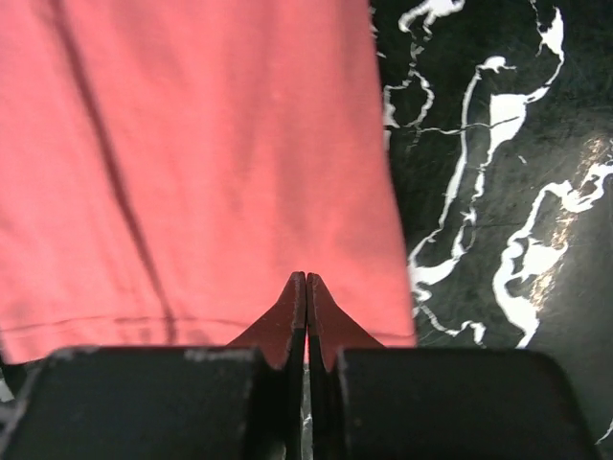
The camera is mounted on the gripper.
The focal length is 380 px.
[request] Where along the depth axis is point (120, 84), counting from the camera?
[reply] Maybe 167 millimeters.
[request] Depth check: which is nearer the camera, point (354, 249) or point (175, 294)?
[reply] Looks like point (354, 249).
[request] Estimate the camera's range to point (435, 244).
[reply] The depth is 167 millimeters.
[request] please estimate depth for point (327, 223)
[reply] Roughly 172 millimeters.
[request] distance camera point (578, 281)
[reply] I'd say 159 millimeters.
